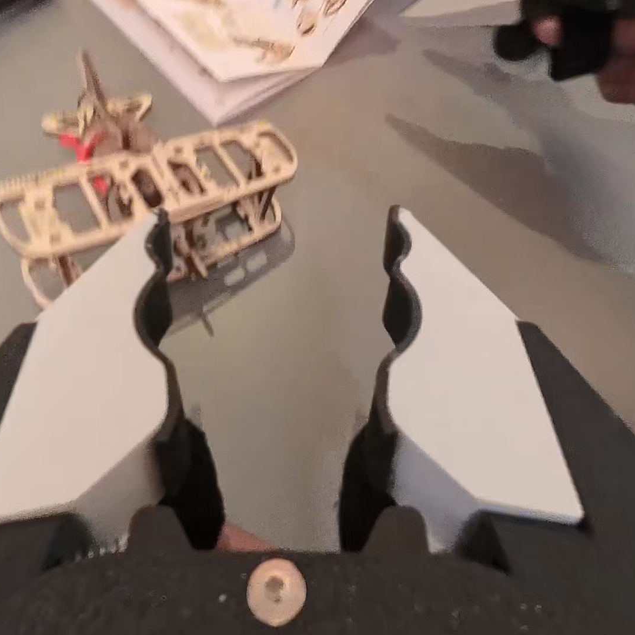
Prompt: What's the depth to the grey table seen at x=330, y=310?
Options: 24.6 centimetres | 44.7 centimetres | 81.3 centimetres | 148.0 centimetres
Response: 24.6 centimetres

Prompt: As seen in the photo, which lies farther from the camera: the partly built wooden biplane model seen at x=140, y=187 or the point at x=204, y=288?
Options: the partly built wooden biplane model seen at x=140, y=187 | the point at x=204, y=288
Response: the point at x=204, y=288

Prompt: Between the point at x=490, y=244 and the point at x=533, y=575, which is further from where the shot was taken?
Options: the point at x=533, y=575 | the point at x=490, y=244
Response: the point at x=490, y=244

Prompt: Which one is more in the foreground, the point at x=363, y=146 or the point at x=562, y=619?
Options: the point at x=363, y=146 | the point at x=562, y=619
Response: the point at x=562, y=619

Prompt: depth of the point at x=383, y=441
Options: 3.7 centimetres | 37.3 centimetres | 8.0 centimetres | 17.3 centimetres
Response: 8.0 centimetres

